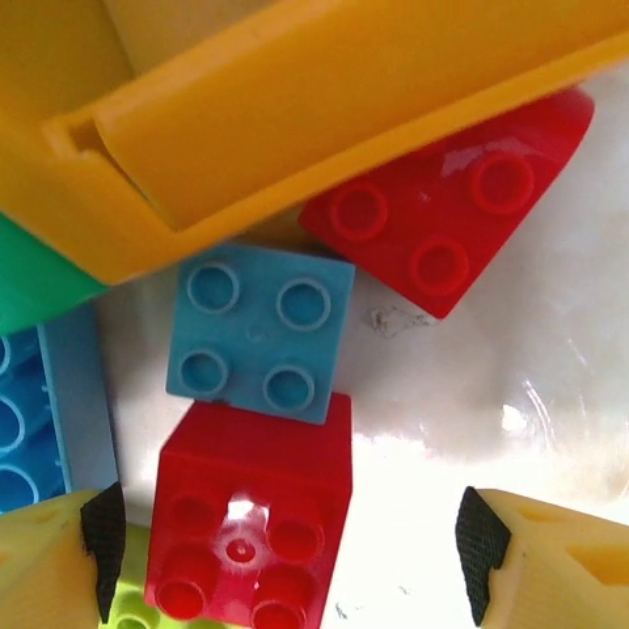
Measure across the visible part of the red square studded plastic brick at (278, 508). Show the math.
Actual size ≈ 3.2 cm
Edge pixels: (155, 496), (346, 515)
Size in pixels = √((346 − 155)² + (515 − 496)²) = 192 px
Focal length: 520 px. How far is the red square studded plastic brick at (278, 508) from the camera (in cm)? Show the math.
Depth = focal length × actual size ÷ size in pixels = 520 × 3.2 ÷ 192 = 8.7 cm
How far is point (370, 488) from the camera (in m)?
0.122
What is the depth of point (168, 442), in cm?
8.7
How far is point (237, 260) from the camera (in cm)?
9.2
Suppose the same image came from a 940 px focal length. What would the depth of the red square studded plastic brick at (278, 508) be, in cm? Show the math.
Depth = focal length × actual size ÷ size in pixels = 940 × 3.2 ÷ 192 = 15.7 cm
